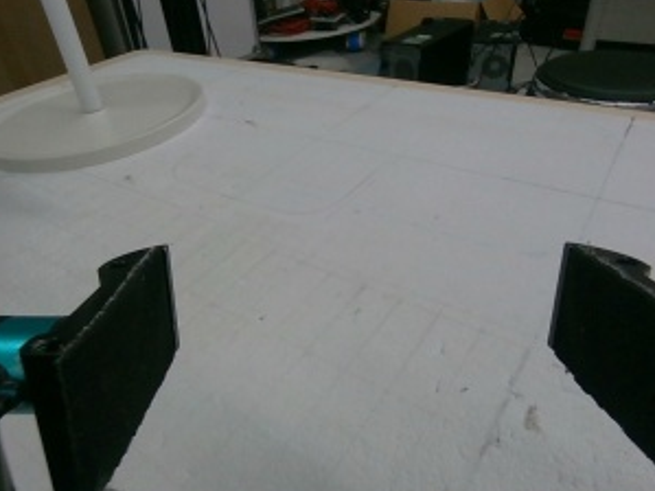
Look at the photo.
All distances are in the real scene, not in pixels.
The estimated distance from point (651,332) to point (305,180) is 10.4 in.
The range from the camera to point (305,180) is 12.8 in.
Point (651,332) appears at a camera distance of 3.0 in.
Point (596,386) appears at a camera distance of 3.5 in.
